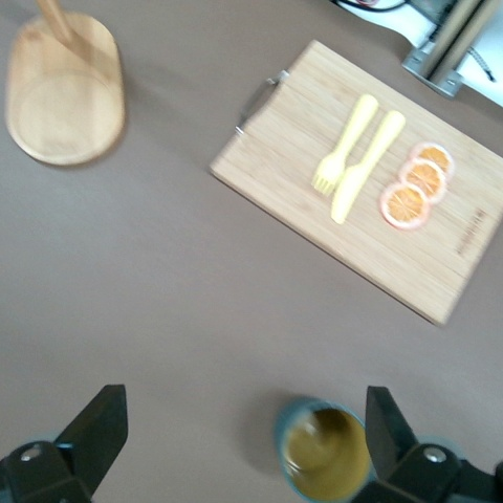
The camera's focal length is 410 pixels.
Operator: am i left of the cutting board near (x=425, y=264)
Robot: yep
Operator: which direction should the robot hand go, and how much, to face the cup straight on
Robot: right by 6.2 cm and down by 15.1 cm
Operator: The cup: how far in front of the fingers, along the direction the hand points?
Robot: approximately 25.3 cm
Operator: Give the depth of the cutting board near (x=425, y=264) relative to the camera.
Robot: approximately 48.2 cm
